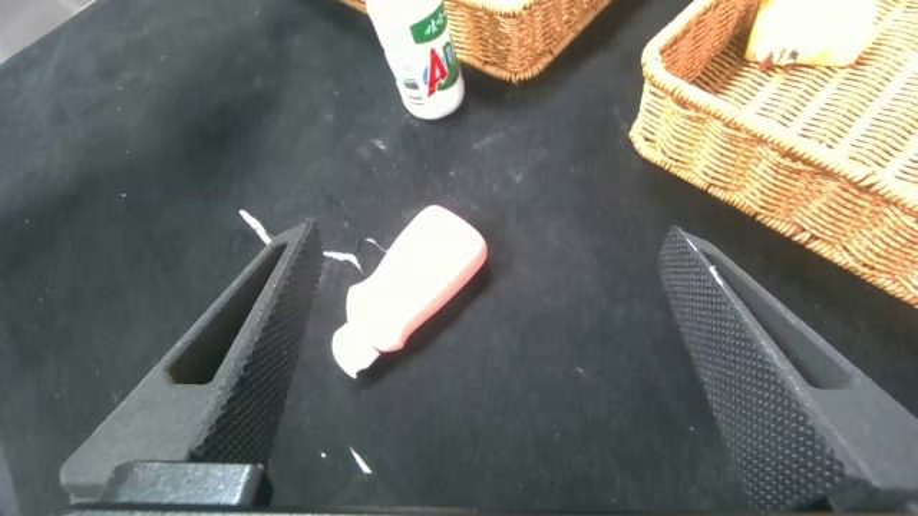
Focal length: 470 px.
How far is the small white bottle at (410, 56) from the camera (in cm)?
33.5
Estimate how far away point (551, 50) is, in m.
0.374
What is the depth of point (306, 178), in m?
0.379
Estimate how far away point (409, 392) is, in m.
0.283
